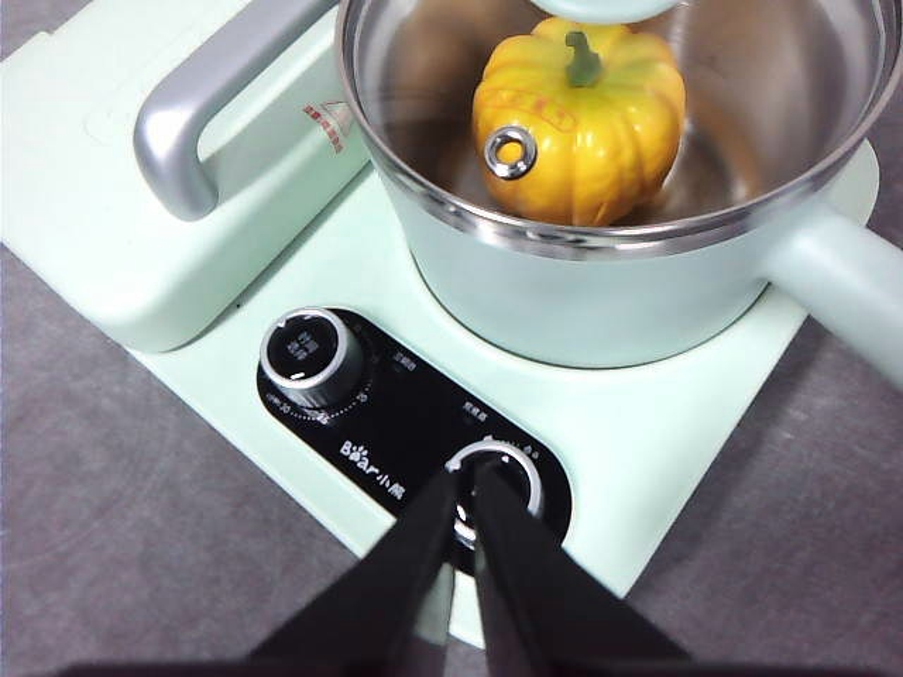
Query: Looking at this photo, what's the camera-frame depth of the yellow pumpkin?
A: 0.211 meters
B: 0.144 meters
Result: A
